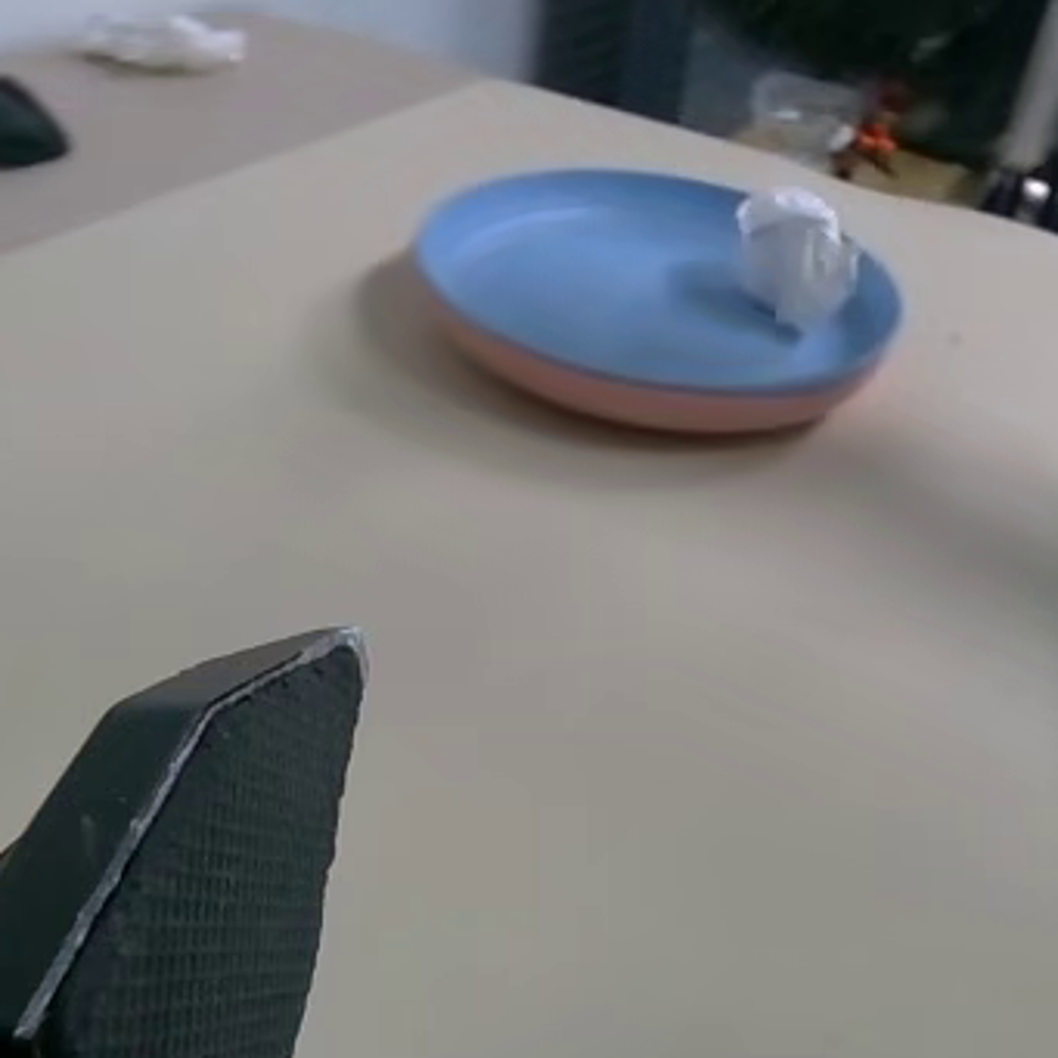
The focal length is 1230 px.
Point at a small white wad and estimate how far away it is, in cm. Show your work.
Pixel: (792, 255)
Endpoints: (743, 202), (842, 301)
Size in the image = sqrt((842 - 743)^2 + (301 - 202)^2) = 140 px
Physical size ≈ 5.7 cm
Depth = focal length * physical size / size in the image = 1230 * 5.7 / 140 = 50.1 cm
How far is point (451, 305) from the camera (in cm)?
41.6
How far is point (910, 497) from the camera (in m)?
0.425
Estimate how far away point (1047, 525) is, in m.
0.425
